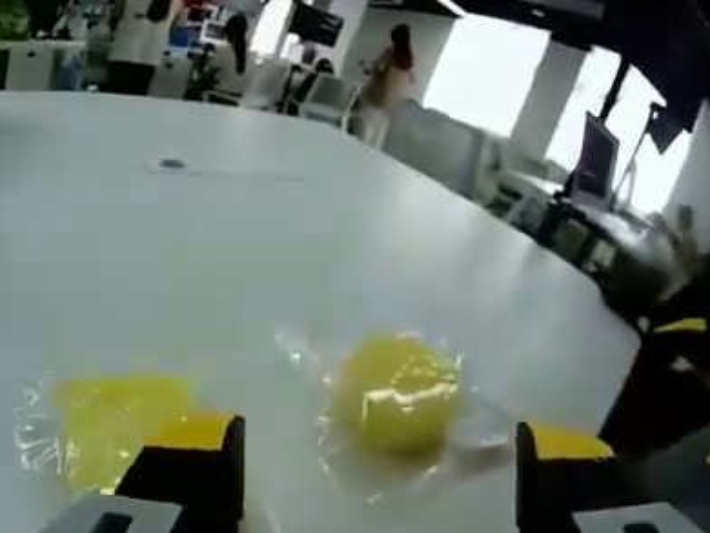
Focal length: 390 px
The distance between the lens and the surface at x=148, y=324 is 9.7 inches.
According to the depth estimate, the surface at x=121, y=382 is 6.0 inches from the camera.
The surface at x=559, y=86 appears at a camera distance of 163.4 inches.
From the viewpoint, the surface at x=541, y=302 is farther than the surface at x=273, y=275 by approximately 5.9 inches.
